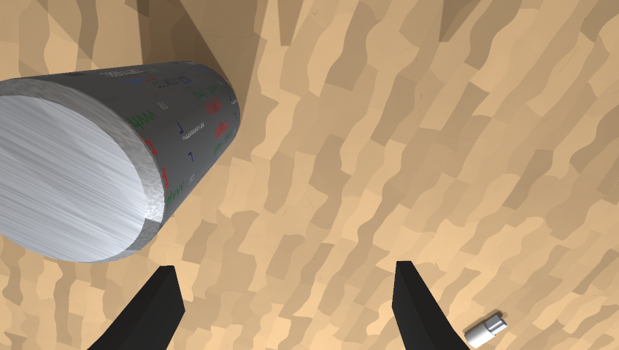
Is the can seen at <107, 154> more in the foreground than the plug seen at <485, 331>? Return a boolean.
True

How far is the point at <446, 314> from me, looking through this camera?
283mm

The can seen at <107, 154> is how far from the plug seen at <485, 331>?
337mm

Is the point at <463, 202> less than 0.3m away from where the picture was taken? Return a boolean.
True

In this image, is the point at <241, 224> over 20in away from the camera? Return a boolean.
False

